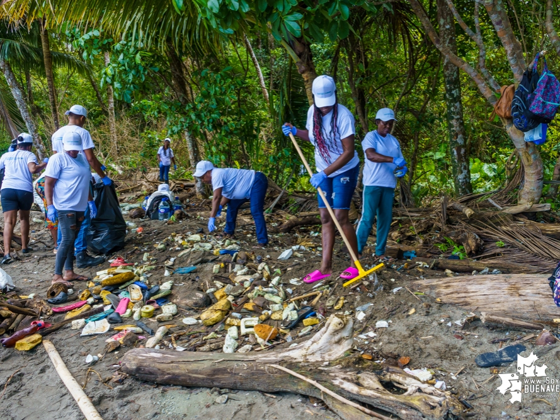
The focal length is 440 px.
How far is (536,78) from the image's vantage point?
4.06m

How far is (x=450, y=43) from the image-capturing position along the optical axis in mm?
5634

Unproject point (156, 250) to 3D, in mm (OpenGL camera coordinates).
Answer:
(-1591, -520, -5686)

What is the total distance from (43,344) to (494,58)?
880 centimetres

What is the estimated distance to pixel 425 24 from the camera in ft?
16.7

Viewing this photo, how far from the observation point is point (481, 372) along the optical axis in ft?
9.00

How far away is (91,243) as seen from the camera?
5.67 meters

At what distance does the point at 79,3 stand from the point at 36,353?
14.0ft

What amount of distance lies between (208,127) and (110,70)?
1579mm

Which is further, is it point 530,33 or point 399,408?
point 530,33

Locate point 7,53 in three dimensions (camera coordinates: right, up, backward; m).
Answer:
(-6.18, 3.56, -10.07)

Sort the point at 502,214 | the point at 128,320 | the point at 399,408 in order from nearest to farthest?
the point at 399,408 < the point at 128,320 < the point at 502,214

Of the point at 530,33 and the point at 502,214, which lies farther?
the point at 530,33

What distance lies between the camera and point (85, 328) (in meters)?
3.89

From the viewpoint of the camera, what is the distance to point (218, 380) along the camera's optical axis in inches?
116

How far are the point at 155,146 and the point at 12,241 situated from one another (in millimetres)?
5537

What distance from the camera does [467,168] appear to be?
6115mm

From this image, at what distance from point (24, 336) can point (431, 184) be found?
6991 mm

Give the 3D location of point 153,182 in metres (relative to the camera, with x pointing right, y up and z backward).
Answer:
(-2.90, 0.63, -10.10)

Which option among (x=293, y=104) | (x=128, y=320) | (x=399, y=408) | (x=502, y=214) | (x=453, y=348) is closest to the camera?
(x=399, y=408)

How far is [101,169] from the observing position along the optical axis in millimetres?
5529

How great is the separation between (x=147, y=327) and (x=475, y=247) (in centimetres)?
358

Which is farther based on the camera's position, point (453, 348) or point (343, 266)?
point (343, 266)
